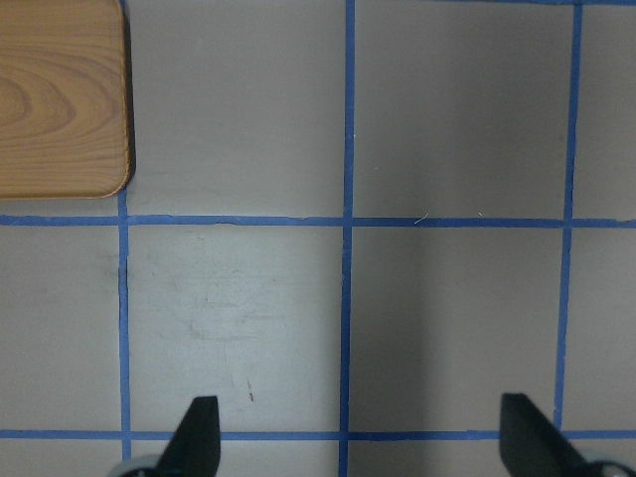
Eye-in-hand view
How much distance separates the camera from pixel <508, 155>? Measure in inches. 19.6
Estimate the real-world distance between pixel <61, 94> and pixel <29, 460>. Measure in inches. 15.9
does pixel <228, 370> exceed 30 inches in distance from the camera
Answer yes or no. No.
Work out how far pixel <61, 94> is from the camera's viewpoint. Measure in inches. 19.0
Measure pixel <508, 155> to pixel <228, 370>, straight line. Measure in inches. 15.2
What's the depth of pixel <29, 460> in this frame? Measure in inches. 20.1
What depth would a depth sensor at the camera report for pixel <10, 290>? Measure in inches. 19.6
